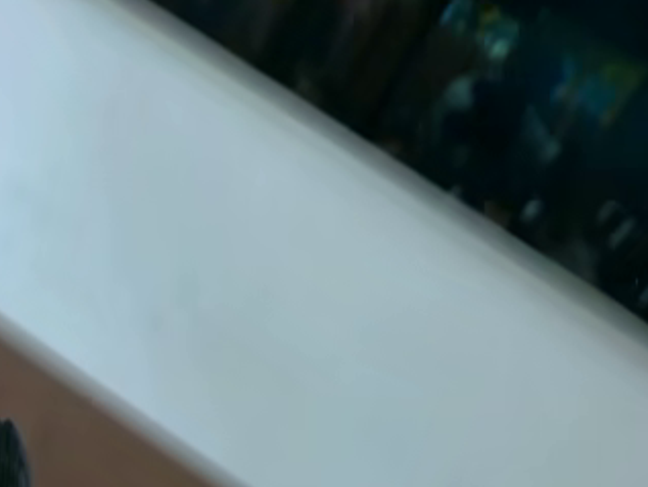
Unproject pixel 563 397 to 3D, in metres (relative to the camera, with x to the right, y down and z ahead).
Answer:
(0.235, 0.151, 0.641)

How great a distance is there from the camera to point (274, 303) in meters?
0.661

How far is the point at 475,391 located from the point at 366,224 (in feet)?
0.655

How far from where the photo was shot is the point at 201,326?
0.681 m

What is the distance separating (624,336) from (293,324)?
1.048 ft

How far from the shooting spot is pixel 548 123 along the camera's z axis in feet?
2.061

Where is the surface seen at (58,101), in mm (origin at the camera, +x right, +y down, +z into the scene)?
(-264, -142, 669)

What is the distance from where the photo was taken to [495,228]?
2.080 ft

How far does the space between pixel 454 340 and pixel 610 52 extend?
30.9cm

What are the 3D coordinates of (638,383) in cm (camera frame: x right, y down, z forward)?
(30.3, 13.5, 62.5)

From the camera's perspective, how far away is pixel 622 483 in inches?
25.58

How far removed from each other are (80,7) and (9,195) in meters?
0.209

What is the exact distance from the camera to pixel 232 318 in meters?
0.672

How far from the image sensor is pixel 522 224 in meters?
0.647

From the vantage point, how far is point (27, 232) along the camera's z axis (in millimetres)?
705

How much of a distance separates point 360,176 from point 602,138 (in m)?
0.234

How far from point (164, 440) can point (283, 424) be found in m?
0.132

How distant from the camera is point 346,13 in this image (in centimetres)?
64.3
